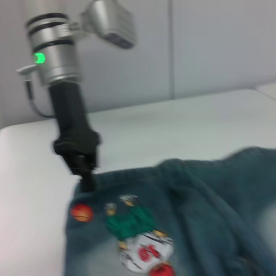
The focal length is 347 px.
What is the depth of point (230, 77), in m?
0.818
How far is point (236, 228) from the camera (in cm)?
35.2
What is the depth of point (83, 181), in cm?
42.9
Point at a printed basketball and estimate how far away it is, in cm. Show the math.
Location: (82, 213)
Edge pixels: (70, 212), (93, 212)
Size in pixels = 93 - 70 = 23 px
Physical size ≈ 2.7 cm
Depth = focal length × physical size / size in pixels = 347 × 2.7 / 23 = 40.7 cm
